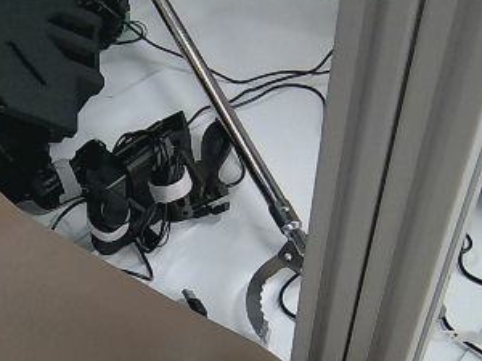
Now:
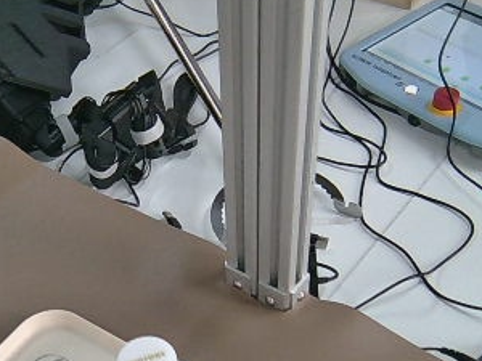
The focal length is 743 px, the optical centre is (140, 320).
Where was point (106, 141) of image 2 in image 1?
[117, 195]
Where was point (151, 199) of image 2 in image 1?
[168, 273]
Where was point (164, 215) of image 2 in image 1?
[185, 295]
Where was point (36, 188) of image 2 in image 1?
[19, 249]
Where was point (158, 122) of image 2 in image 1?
[185, 176]
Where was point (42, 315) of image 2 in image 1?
out of view
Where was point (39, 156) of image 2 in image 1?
[29, 207]
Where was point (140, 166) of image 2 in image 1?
[157, 229]
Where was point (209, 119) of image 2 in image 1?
[245, 178]
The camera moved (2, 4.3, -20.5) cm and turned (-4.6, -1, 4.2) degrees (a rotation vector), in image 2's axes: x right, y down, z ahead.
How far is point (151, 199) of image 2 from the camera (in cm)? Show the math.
Same point in image 1: (168, 273)
Lens distortion: small
Corrected for the turn = (168, 273) rotated by (4.6, 1, -4.2) degrees = (176, 210)
Disparity in x = 176 - 151 = 25 px
Pixels from centre = 176 - 140 = 36 px
Depth = (focal length * move right - pixels from centre * move ahead) / disparity = (743 * 2 - 36 * (-20.5)) / 25 = (1486 - (-738)) / 25 = 2224 / 25 = 89.0 cm
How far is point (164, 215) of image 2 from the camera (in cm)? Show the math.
Same point in image 1: (185, 295)
Lens distortion: small
Corrected for the turn = (185, 295) rotated by (4.6, 1, -4.2) degrees = (194, 231)
Disparity in x = 194 - 164 = 30 px
Pixels from centre = 194 - 140 = 54 px
Depth = (focal length * move right - pixels from centre * move ahead) / disparity = (743 * 2 - 54 * (-20.5)) / 30 = (1486 - (-1107)) / 30 = 2593 / 30 = 86.4 cm
